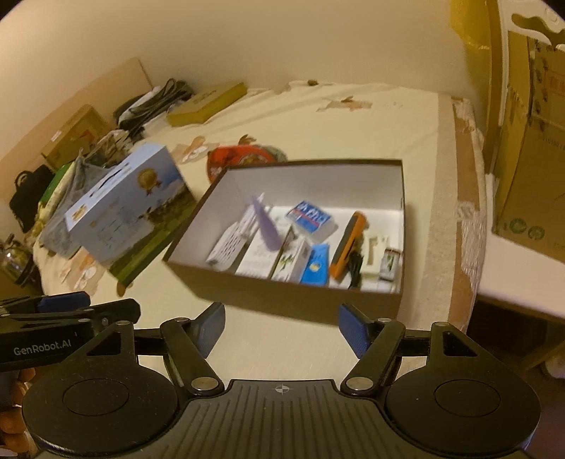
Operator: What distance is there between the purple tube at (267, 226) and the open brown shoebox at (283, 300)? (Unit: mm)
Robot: approx 118 millimetres
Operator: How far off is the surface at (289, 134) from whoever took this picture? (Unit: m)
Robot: I'd estimate 0.776 metres.
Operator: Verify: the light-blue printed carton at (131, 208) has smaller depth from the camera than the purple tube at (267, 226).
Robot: No.
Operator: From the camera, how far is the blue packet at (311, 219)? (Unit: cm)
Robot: Approximately 46.8 centimetres.
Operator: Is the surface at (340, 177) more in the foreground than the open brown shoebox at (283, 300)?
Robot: No.
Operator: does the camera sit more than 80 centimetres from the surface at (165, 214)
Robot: No.
